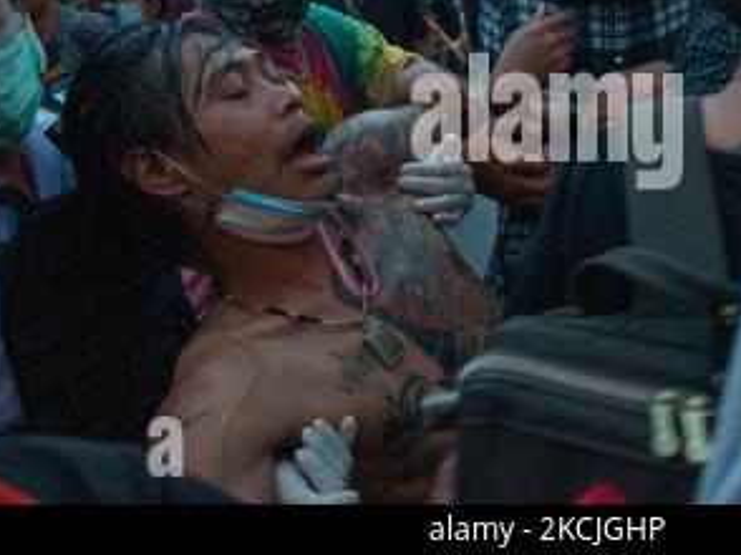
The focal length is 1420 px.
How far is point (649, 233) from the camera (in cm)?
104.7
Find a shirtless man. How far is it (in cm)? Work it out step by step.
Position in the image: (281, 256)
Edges: (134, 34), (427, 493)
Apparent size = sqrt((427 - 134)^2 + (493 - 34)^2) = 545 px
Physical size ≈ 55.5 cm
Distance = focal length * physical size / apparent size = 1420 * 55.5 / 545 = 144.6 cm
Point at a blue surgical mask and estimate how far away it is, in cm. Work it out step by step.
Position in the image: (258, 213)
Edges: (185, 198), (316, 225)
Apparent size = sqrt((316 - 185)^2 + (225 - 198)^2) = 134 px
Physical size ≈ 13.6 cm
Distance = focal length * physical size / apparent size = 1420 * 13.6 / 134 = 144.1 cm
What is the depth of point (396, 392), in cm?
137.7
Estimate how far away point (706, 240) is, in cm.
101.7
